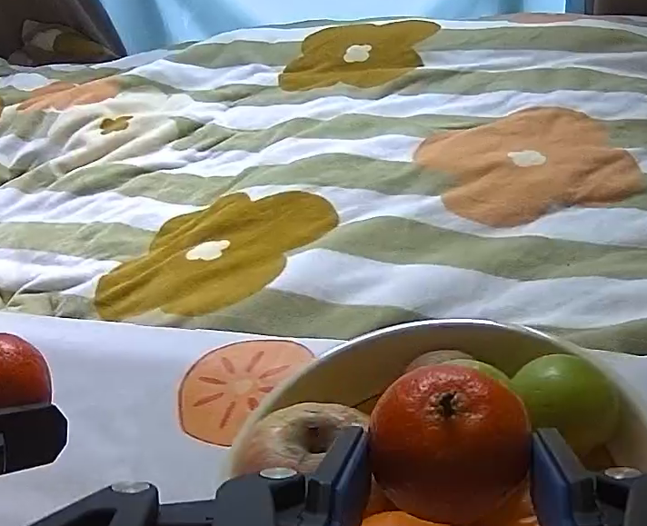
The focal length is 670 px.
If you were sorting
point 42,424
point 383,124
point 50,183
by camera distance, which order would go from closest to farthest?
point 42,424 → point 383,124 → point 50,183

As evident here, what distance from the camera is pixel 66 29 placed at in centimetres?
169.0

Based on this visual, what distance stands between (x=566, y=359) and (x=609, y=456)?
49mm

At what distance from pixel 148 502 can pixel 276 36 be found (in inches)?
51.61

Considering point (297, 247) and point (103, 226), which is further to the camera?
point (103, 226)

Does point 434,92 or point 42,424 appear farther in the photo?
point 434,92

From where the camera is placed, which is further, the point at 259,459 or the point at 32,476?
the point at 32,476

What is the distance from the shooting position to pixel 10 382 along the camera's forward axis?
7.34 inches

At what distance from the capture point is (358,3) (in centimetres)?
155.1

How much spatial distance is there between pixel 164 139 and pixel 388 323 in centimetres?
61.4

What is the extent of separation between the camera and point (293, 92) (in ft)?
3.751

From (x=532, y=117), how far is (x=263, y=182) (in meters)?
0.386

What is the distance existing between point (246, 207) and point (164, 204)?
0.520 ft

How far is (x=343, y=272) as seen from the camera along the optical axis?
2.359 ft

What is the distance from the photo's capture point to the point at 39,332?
1.540 ft

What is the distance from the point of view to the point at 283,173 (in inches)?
36.24

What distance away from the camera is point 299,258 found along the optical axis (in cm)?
74.8

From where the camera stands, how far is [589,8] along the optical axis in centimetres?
133.9

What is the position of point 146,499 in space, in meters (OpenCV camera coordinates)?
(-0.027, 0.034, 0.093)

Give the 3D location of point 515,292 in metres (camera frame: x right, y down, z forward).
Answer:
(0.193, 0.030, 0.665)

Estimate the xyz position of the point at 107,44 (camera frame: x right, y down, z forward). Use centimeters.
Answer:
(-60.4, -58.9, 172.3)

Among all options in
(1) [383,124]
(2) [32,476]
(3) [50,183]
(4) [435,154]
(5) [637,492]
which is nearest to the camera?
(5) [637,492]

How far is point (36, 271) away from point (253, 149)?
0.368 metres
